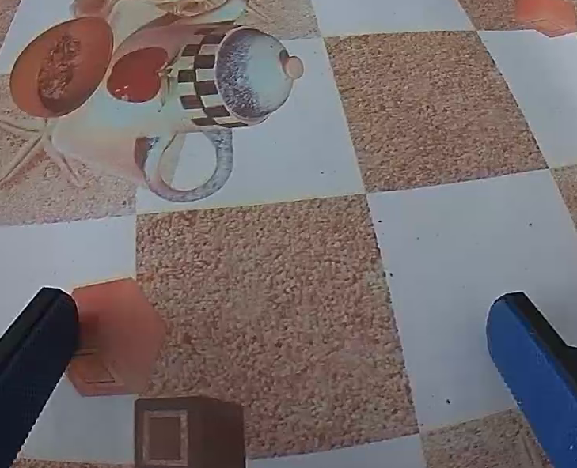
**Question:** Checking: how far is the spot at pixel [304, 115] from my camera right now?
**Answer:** 15.3 cm

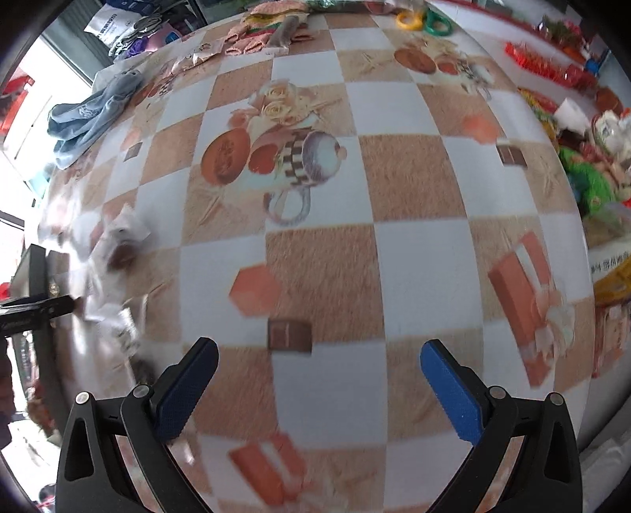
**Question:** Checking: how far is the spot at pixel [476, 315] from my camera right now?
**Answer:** 12.8 cm

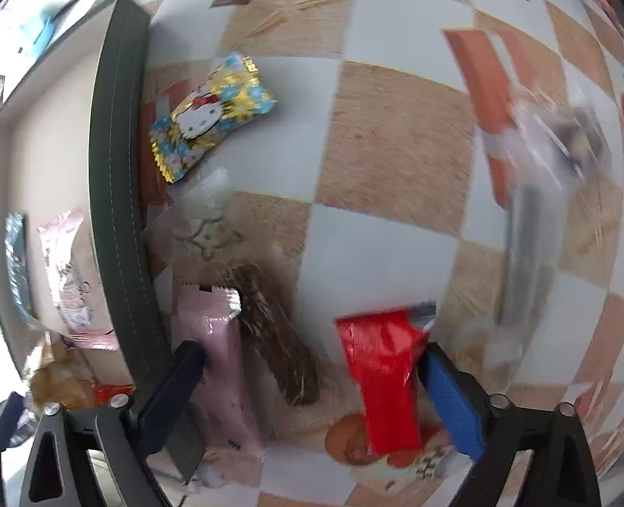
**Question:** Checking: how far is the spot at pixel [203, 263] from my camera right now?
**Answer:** 19.3 cm

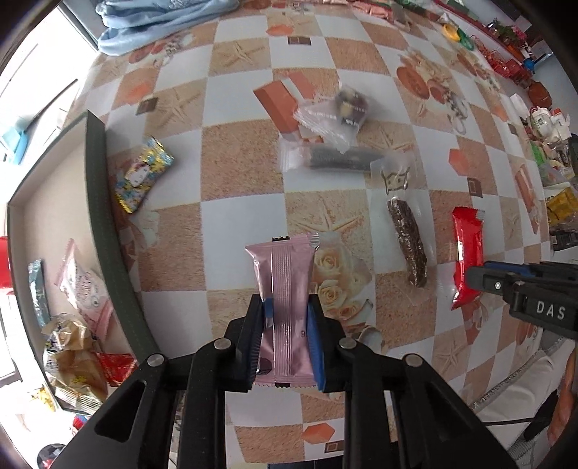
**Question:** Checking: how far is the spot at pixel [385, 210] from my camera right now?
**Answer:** 16.4 cm

